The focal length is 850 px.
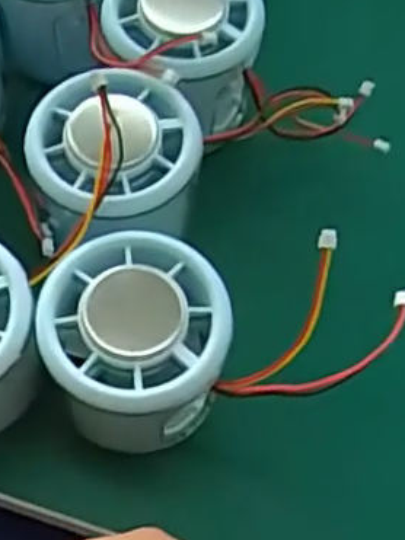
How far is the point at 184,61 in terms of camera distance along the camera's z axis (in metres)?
0.29

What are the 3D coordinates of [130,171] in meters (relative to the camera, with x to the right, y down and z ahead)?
(-0.023, -0.032, 0.271)

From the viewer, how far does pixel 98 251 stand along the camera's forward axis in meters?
0.26

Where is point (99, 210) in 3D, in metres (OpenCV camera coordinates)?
(-0.032, -0.019, 0.265)

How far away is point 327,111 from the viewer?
0.33 metres

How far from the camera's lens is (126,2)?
0.31 meters

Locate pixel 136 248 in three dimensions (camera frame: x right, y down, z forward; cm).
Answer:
(-2.0, -0.7, 25.9)

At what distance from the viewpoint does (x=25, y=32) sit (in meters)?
0.33

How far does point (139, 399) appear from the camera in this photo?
0.24m

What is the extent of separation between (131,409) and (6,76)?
0.584ft

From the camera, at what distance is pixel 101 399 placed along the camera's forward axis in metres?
0.24

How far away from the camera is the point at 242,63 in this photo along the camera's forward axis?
30.0 cm

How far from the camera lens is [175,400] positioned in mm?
241
